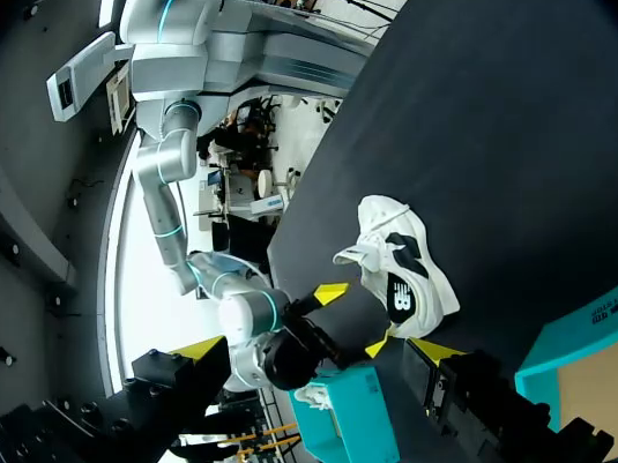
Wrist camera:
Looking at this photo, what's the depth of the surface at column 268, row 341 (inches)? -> roughly 15.1 in
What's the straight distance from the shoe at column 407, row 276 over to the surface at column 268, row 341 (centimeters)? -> roughly 25.3 cm
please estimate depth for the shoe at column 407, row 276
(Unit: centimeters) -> roughly 34.2 cm
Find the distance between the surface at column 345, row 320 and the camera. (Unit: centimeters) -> roughly 63.9 cm
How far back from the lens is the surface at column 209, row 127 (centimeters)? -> roughly 79.3 cm
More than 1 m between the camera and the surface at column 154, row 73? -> no
